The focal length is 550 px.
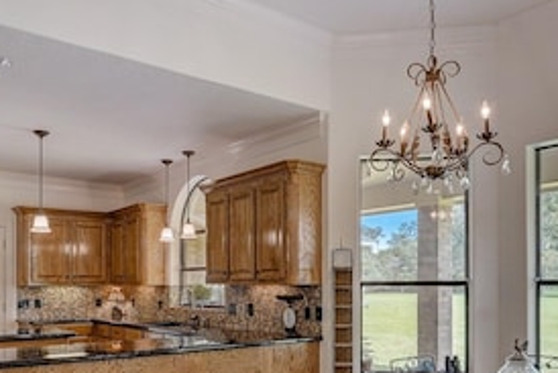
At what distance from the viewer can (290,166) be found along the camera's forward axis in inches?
187

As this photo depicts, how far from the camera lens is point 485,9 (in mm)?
4558

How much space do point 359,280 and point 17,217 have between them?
16.4ft

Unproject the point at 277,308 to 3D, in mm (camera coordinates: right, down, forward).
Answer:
(-15, 1209, 5220)

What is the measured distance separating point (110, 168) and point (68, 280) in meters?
1.67

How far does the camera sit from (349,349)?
4549 mm

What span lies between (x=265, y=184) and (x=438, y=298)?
180 centimetres

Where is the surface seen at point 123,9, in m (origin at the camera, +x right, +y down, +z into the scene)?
(-0.99, -1.07, 3.71)

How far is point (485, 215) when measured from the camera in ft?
14.9

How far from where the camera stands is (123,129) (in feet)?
17.5

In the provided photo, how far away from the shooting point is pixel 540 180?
442cm

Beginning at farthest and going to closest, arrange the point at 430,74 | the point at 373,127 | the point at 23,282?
the point at 23,282, the point at 373,127, the point at 430,74

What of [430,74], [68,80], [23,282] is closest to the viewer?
[430,74]

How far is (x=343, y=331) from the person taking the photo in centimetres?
459

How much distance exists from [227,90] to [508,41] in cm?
231

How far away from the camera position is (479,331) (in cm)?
439

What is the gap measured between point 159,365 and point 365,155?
7.98 ft

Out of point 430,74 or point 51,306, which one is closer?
point 430,74

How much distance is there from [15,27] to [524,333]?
406 centimetres

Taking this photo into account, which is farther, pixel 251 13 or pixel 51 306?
pixel 51 306

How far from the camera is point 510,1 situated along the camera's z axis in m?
4.44

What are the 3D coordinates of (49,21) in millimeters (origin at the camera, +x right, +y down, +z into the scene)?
(-1336, -920, 3398)

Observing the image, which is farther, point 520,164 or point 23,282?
point 23,282
